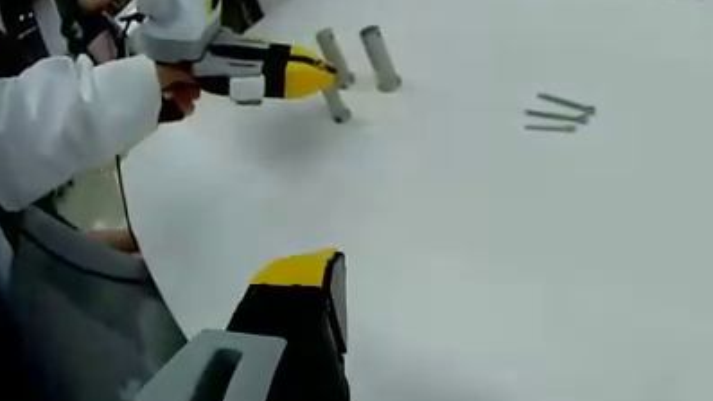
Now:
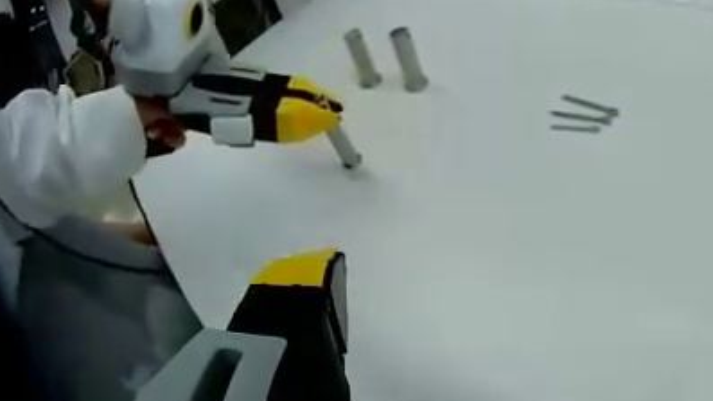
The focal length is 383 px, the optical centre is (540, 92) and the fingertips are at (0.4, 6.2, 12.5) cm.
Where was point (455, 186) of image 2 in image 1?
[431, 187]
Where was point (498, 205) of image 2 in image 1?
[474, 208]
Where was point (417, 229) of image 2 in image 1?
[396, 229]
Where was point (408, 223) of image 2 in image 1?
[387, 224]
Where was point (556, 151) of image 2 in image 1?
[536, 150]
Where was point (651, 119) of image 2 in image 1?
[633, 114]
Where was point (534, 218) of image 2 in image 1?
[510, 221]
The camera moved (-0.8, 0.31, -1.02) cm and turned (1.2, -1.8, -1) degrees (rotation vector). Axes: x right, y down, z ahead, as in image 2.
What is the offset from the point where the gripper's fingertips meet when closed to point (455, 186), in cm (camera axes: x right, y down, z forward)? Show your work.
Match in image 1: (431, 187)
Lens distortion: too large to triangulate
Depth by eye ≈ 27.7 cm
Right of the camera ≈ -6.4 cm
Down from the camera ≈ 7.1 cm
From the fingertips = (right, down, depth) - fingertips = (-6.4, 7.1, 27.7) - (0.4, 6.2, 12.5) = (-6.8, 0.9, 15.2) cm
Would the fingertips close on that exact spot? no
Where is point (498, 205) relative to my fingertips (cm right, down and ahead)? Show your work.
Match in image 1: (474, 208)
Lens distortion: small
Without the rotation = (474, 208) rotated by (-1.2, 1.8, 1) degrees = (484, 215)
Disparity in x = 484 - 498 = -14 px
Pixels from centre = 484 - 540 = -56 px
Depth = (focal length · move right - pixels from centre · move ahead) / disparity = (383 · (-0.8) - (-56) · (-1.02)) / (-14) = (-306.4 - 57.12) / (-14) = -363.52 / (-14) = 26.0 cm
Right of the camera ≈ -2.9 cm
Down from the camera ≈ 8.0 cm
From the fingertips = (right, down, depth) - fingertips = (-2.9, 8.0, 26.0) - (0.4, 6.2, 12.5) = (-3.3, 1.8, 13.5) cm
Would the fingertips close on that exact spot? no
